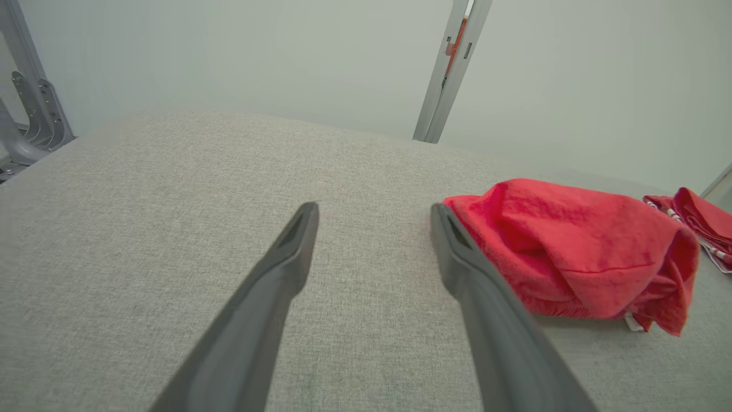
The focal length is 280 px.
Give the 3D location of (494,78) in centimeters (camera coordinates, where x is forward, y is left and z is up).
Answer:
(67.9, -32.0, 29.0)

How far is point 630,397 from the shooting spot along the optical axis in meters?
0.184

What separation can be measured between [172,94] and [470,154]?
736 millimetres

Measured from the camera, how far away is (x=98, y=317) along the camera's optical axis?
16.3cm

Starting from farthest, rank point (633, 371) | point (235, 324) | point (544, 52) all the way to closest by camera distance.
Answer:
1. point (544, 52)
2. point (633, 371)
3. point (235, 324)

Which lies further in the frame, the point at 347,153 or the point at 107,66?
the point at 107,66

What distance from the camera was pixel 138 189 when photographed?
0.250 m

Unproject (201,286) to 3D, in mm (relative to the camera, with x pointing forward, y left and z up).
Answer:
(189, 112, -63)

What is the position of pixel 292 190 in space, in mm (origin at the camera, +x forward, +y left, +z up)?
(281, 73, 5)

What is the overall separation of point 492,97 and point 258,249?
0.701m

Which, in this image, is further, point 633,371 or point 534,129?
point 534,129

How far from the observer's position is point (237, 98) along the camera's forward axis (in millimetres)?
710

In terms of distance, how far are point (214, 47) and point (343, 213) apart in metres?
0.618

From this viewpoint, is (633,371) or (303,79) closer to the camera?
(633,371)

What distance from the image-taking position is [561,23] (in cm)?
60.6

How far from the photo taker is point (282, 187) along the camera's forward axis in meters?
0.282

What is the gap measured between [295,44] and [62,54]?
0.586 metres

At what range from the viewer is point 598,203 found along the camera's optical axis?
0.191 meters

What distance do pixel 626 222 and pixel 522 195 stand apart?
0.065 metres

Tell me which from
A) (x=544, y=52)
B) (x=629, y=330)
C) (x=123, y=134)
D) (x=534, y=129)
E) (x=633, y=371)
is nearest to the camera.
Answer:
(x=633, y=371)

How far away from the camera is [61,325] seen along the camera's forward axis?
6.13 inches

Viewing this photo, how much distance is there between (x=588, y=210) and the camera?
0.191 meters

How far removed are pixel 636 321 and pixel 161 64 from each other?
948mm
